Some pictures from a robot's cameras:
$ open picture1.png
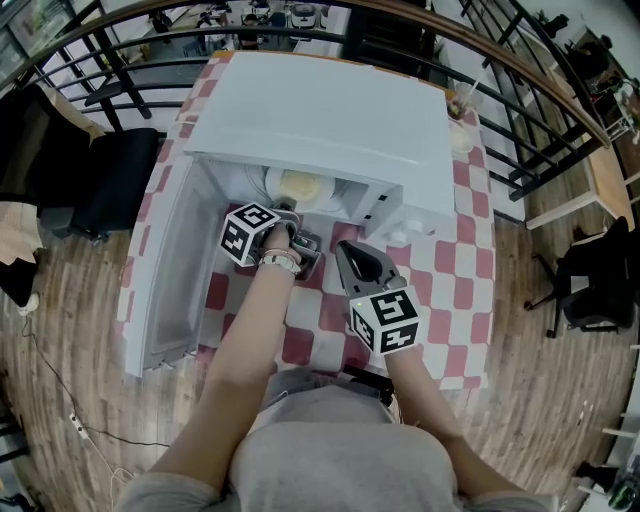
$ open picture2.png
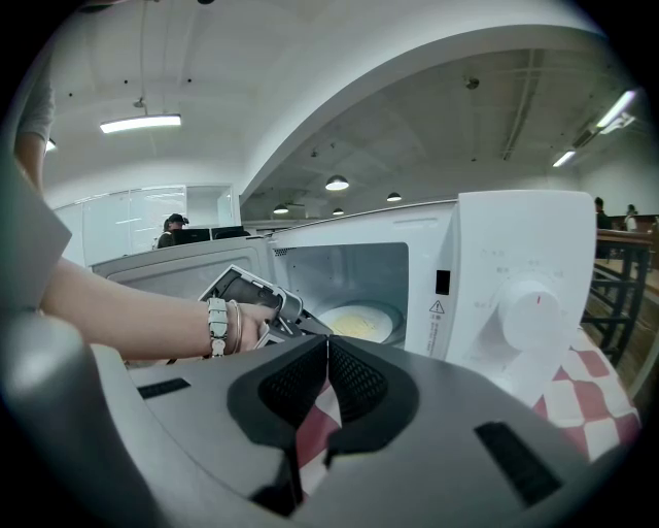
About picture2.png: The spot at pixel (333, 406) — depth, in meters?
0.18m
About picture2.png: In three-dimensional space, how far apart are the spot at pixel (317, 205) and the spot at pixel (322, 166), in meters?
2.13m
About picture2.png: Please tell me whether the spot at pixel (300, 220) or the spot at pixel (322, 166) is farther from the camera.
The spot at pixel (300, 220)
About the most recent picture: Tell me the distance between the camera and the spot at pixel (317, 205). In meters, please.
5.85m
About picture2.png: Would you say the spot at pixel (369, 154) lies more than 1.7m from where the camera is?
Yep
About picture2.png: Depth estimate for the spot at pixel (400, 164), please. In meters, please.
3.78m
